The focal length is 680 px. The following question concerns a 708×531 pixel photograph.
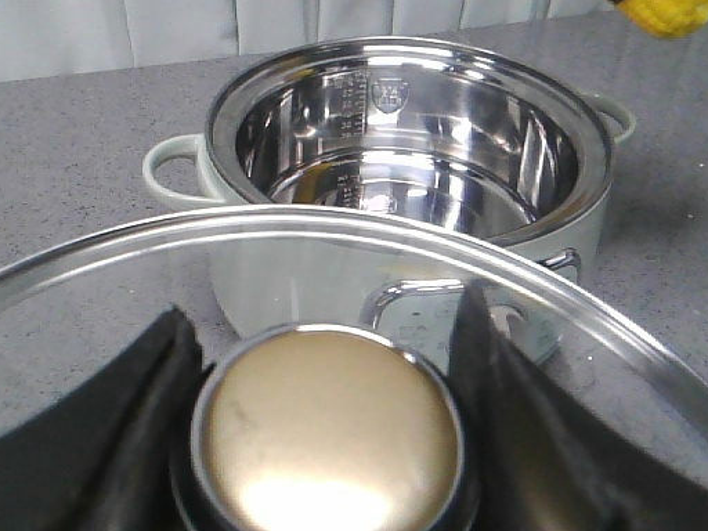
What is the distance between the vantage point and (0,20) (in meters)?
0.645

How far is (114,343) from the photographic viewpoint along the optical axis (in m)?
0.369

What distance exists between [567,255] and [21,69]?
60.0 cm

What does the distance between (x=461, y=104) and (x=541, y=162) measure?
0.079 metres

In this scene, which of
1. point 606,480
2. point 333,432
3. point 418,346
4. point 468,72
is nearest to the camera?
point 606,480

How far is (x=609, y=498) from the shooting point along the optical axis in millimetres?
74

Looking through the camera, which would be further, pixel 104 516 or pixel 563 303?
pixel 563 303

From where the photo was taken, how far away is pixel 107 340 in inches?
14.37

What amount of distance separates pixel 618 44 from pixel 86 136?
2.033ft

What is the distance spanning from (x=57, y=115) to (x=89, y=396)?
63.0cm

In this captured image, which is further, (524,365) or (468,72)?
(468,72)

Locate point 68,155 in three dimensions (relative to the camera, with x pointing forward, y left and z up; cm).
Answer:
(59.3, 25.3, 9.7)

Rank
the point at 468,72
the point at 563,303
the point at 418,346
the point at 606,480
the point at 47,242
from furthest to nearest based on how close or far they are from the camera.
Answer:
the point at 47,242 → the point at 468,72 → the point at 418,346 → the point at 563,303 → the point at 606,480

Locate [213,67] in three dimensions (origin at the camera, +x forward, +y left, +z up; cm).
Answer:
(73.1, 15.5, 21.8)

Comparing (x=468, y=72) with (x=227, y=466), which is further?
(x=468, y=72)

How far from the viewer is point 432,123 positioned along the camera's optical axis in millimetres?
493

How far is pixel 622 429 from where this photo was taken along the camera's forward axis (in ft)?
0.518

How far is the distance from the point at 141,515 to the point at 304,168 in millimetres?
407

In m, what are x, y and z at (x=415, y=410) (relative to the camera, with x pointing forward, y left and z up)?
(0.102, -0.009, -0.021)

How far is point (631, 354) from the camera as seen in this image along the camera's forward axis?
16.8cm

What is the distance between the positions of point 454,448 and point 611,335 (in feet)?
0.292

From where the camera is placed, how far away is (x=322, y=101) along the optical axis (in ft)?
1.548

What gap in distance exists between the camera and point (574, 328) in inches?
6.95
